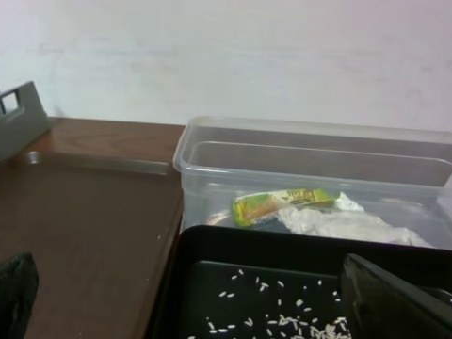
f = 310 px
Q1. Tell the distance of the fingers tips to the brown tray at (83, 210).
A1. 12.8 in

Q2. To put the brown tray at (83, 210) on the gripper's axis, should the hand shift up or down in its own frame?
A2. down

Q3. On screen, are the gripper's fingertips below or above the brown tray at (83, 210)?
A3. below

